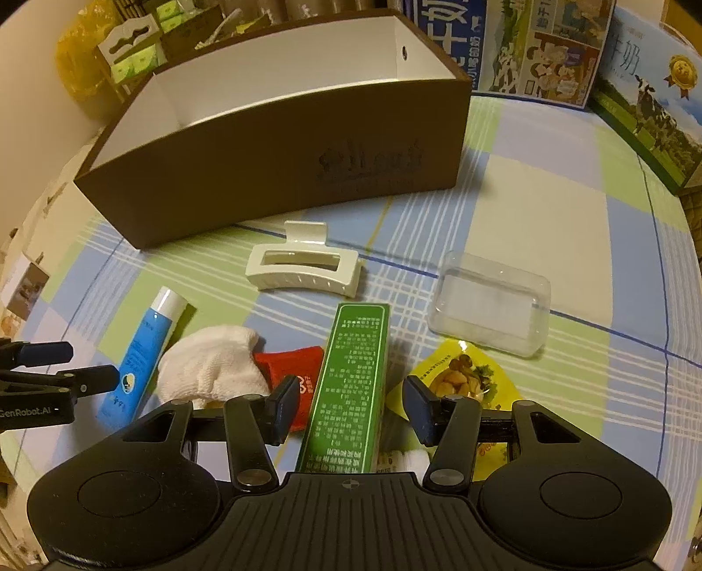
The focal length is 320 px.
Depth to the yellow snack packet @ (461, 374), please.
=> around 8.0 in
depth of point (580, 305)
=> around 8.8 in
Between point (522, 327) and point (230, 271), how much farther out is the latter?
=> around 2.1 in
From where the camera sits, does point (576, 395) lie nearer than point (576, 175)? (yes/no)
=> yes
